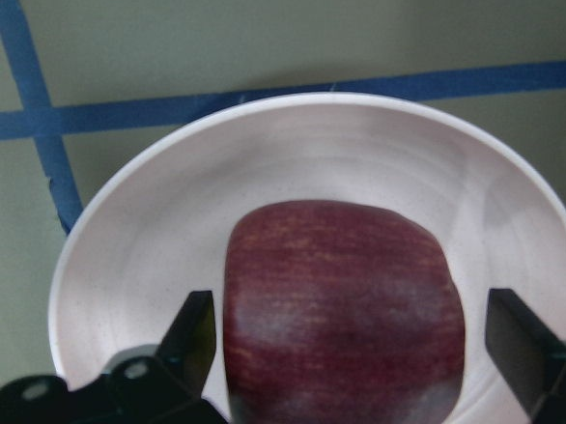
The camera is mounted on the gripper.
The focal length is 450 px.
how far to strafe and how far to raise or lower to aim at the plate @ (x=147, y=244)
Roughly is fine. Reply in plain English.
I'd say 75 millimetres to the left and 16 millimetres up.
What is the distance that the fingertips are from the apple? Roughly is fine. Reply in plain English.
Distance is 52 millimetres.
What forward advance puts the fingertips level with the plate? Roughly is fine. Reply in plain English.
Approximately 11 millimetres.
